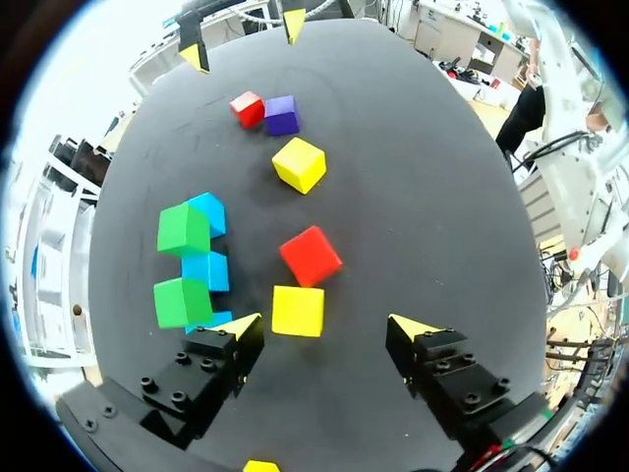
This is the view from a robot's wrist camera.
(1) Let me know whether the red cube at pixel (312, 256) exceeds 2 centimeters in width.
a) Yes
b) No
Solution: a
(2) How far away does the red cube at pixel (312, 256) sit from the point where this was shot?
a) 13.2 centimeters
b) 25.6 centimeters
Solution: a
